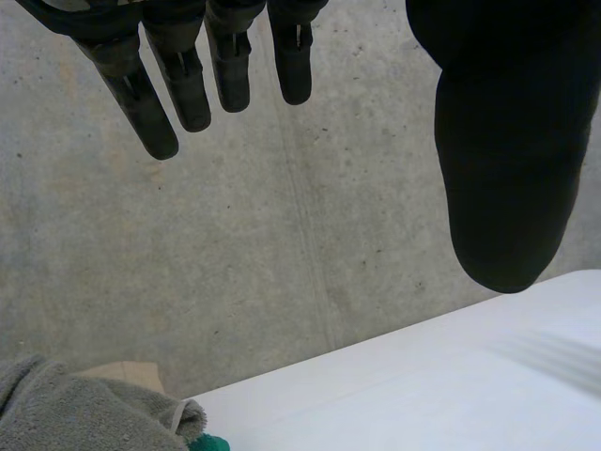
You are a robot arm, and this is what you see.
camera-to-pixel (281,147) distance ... 27.4 inches.
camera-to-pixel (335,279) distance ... 28.6 inches.
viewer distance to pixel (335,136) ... 28.5 inches.
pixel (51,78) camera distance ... 23.6 inches.
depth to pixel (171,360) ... 25.6 inches.
